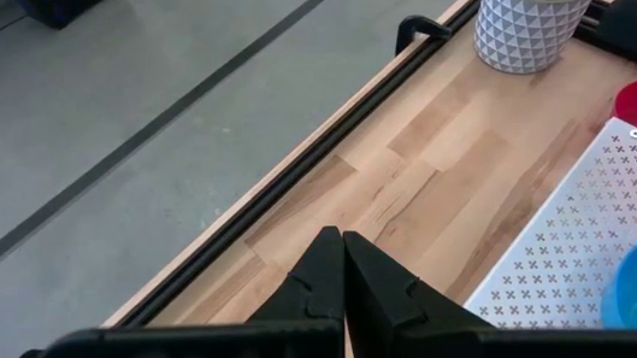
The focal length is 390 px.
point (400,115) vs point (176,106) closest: Point (400,115)
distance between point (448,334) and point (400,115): 539 millimeters
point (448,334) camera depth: 46 millimeters
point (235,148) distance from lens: 1628 millimeters
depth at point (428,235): 471 millimeters
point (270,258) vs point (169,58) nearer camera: Point (270,258)
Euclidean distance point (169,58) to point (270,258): 1786 millimeters
